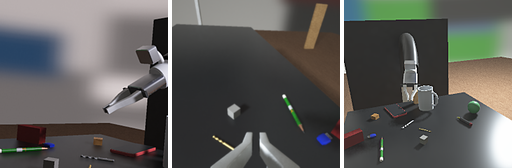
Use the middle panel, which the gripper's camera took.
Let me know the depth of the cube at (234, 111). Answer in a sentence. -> It's 280 millimetres away.
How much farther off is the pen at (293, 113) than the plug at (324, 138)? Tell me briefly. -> Something like 55 millimetres.
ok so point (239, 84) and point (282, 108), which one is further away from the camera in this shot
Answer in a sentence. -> It's point (239, 84).
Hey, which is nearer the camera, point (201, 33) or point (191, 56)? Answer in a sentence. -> That would be point (191, 56).
